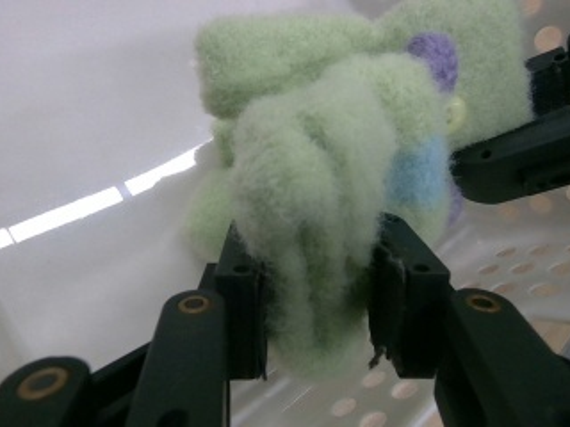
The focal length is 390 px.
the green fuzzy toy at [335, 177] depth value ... 8 cm
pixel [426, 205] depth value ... 10 cm
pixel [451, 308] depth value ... 7 cm
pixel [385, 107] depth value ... 9 cm
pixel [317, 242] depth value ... 8 cm
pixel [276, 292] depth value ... 8 cm
